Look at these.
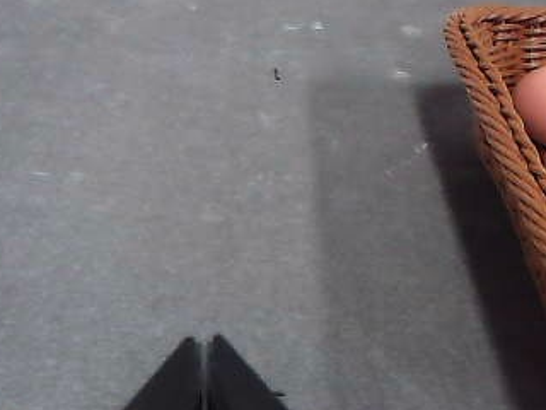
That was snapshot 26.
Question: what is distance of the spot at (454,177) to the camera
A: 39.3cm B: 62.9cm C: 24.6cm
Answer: A

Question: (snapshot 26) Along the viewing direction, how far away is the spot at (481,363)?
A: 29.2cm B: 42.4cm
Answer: A

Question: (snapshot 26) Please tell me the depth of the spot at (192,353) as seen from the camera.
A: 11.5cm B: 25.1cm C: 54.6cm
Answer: A

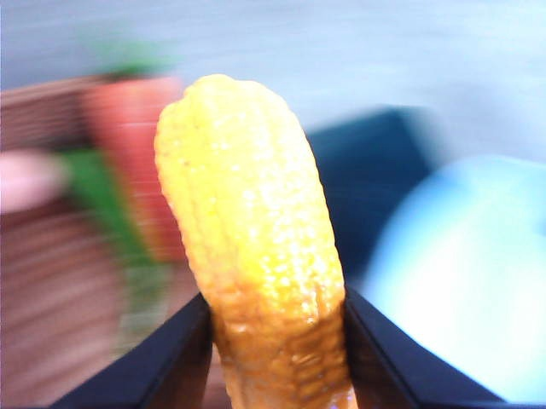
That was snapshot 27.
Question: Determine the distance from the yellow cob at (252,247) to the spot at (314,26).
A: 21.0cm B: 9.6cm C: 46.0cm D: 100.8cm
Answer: C

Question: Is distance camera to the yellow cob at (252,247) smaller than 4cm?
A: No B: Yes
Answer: A

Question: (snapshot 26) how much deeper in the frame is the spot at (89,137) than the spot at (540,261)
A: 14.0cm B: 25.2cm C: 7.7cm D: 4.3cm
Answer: A

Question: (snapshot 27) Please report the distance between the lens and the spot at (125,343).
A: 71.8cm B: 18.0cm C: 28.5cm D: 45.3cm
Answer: C

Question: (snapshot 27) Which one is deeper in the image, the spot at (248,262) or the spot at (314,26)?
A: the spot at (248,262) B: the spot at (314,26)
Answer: B

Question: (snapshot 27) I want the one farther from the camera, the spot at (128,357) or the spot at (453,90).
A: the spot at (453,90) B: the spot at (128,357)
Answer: A

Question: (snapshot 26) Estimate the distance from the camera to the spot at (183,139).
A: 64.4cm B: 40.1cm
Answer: B

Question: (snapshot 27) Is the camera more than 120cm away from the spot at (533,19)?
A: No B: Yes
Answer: A

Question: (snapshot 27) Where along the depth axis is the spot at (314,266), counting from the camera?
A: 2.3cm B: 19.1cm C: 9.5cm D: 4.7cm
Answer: C

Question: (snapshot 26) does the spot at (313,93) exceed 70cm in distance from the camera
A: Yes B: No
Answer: B

